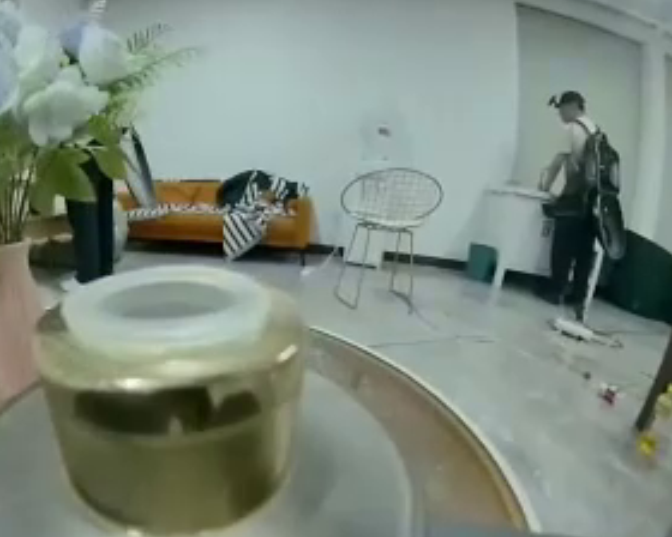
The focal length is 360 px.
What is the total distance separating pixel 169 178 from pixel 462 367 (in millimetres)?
2976

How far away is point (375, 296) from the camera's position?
2.350 meters

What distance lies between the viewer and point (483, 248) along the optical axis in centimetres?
323.1

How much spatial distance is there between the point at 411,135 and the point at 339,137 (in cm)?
61.4

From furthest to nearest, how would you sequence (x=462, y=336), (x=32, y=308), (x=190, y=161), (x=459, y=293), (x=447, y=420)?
(x=190, y=161)
(x=459, y=293)
(x=462, y=336)
(x=447, y=420)
(x=32, y=308)

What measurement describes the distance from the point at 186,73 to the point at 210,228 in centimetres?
158.8

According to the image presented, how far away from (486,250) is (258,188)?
1.938m

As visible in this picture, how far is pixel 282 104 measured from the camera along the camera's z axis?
3.182 meters

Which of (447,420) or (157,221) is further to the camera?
(157,221)

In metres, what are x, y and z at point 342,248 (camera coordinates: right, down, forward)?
(0.056, -0.186, 3.483)

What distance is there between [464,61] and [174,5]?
103.02 inches

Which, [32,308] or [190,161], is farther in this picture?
[190,161]

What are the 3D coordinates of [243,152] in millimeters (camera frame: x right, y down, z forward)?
(-779, -1082, 3244)

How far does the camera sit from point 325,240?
11.376 ft

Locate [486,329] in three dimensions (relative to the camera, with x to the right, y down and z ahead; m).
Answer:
(0.821, 0.307, 2.067)

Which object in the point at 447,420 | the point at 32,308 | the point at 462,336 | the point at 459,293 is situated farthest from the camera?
the point at 459,293

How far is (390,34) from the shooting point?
3124mm

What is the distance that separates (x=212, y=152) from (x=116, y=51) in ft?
10.980

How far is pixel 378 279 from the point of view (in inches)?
109.15

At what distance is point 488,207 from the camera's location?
337.2cm

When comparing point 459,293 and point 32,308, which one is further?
point 459,293

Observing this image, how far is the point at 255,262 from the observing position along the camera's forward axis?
111.83 inches

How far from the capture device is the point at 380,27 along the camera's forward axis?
3109 millimetres
